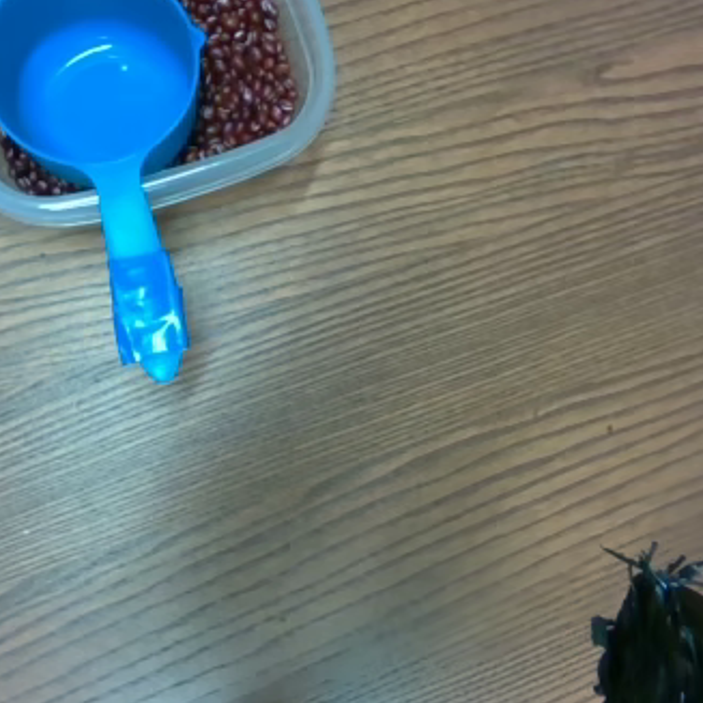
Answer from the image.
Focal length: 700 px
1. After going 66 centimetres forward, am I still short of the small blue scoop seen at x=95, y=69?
No.
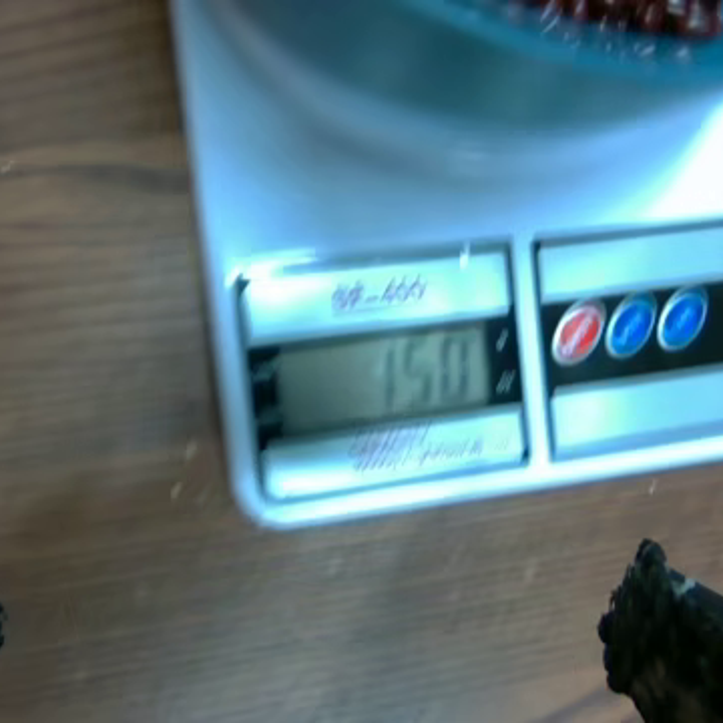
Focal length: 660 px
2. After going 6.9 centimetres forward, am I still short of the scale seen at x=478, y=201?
Yes.
